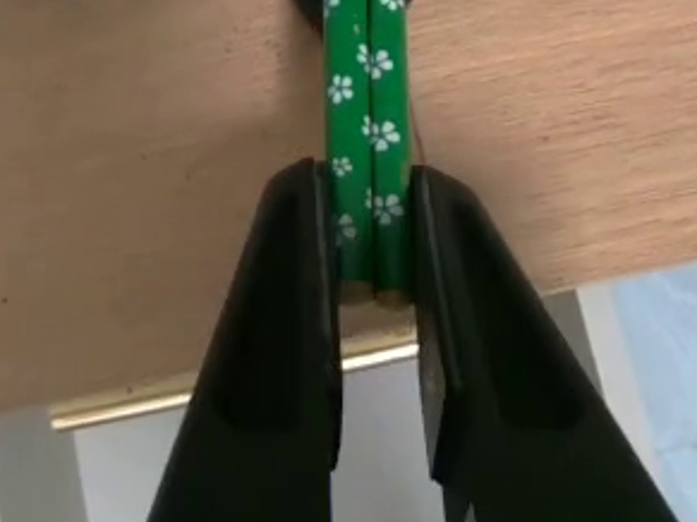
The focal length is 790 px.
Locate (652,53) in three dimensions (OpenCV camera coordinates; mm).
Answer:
(60, -41, 155)

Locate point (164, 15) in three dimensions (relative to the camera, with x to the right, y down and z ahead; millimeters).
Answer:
(-37, -49, 153)

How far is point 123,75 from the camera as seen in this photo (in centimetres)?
15.1

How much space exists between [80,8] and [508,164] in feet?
0.30

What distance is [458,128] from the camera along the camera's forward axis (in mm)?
151

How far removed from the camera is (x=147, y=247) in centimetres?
14.6

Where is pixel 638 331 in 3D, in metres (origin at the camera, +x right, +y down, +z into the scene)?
(0.327, 0.079, 0.911)

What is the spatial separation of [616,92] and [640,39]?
13 mm

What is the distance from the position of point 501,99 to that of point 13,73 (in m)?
0.10

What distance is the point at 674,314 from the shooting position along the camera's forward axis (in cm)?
91.5

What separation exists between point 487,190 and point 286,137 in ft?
0.13

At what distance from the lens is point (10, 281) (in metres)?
0.14

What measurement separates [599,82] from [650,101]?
10 mm

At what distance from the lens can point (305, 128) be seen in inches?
5.90

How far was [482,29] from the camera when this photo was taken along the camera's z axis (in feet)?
0.51

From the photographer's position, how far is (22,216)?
146mm

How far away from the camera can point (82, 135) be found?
14.9cm

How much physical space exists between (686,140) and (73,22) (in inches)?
4.82
